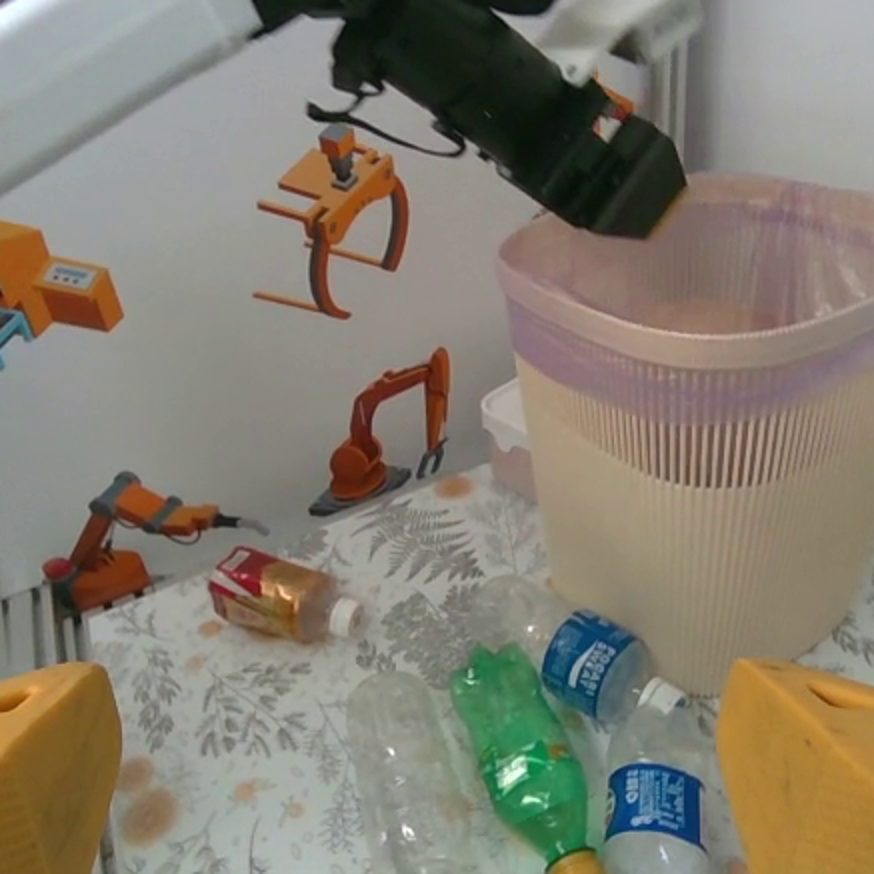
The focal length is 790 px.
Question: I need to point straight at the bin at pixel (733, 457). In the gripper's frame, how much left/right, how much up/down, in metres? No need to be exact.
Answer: Right 0.17 m, then down 0.14 m.

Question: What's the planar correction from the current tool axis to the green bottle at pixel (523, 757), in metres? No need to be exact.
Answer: Right 0.07 m, then down 0.33 m.

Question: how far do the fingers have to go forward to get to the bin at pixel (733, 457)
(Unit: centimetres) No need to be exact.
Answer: 31 cm.

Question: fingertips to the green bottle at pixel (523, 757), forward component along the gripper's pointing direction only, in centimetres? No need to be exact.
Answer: 27 cm.

